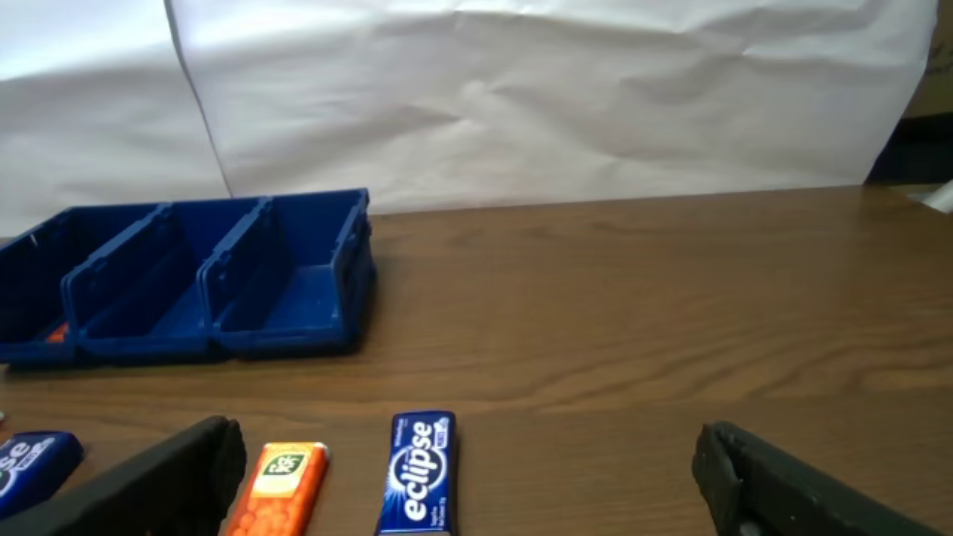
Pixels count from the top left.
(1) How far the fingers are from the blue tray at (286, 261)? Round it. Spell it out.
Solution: Sixteen inches
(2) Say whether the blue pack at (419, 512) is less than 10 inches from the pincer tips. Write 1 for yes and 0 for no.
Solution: 1
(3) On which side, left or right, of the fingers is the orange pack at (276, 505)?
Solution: Left
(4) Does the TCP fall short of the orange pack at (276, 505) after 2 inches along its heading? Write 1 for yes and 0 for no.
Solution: 1
